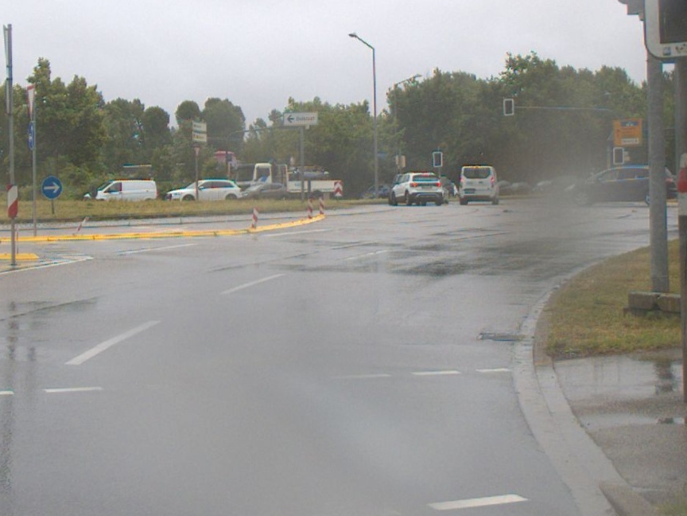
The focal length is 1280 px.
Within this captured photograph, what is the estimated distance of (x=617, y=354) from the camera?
36.5 ft

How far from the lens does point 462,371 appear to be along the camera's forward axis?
10.3 meters

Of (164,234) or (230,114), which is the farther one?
(230,114)

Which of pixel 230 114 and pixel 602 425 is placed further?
pixel 230 114

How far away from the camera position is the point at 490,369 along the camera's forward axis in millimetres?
10410

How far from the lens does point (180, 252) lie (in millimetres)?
23195

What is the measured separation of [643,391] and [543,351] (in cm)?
206

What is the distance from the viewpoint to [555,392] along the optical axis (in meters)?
9.40

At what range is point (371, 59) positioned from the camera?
45507 mm

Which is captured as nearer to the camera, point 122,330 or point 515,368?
point 515,368

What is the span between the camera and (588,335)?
11.9m

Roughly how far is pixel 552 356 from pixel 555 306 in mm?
2619

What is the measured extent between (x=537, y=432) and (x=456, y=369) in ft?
7.60

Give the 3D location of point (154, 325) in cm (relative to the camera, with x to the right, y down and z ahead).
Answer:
(-189, 65, 1280)

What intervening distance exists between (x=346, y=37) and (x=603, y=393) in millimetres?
36844

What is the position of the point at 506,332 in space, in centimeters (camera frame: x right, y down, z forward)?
(161, 70, 1300)

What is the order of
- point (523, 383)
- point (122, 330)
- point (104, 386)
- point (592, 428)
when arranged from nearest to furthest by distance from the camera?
1. point (592, 428)
2. point (104, 386)
3. point (523, 383)
4. point (122, 330)

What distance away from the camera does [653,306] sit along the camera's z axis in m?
12.9

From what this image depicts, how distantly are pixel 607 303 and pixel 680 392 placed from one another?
16.0 feet

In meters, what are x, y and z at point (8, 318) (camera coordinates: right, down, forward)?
(-5.41, 0.94, 20.44)

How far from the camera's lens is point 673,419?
27.4 feet

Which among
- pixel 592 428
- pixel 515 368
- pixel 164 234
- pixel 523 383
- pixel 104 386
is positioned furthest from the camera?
pixel 164 234

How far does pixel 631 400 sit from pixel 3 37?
1405 centimetres
